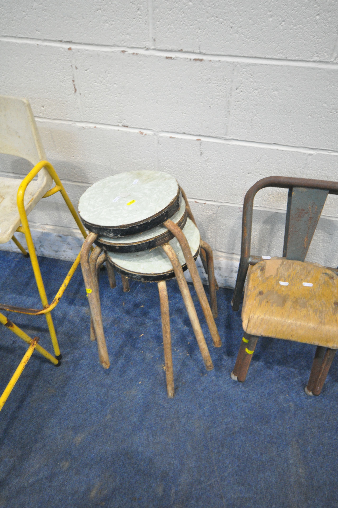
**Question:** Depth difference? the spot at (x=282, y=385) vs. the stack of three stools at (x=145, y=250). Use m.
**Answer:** Estimated 0.233 meters.

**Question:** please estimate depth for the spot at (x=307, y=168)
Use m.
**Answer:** 1.155 meters, roughly.

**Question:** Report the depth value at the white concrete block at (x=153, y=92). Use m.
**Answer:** It's 1.129 meters away.

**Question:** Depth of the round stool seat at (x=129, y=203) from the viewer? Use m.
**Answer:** Depth: 1.006 meters.

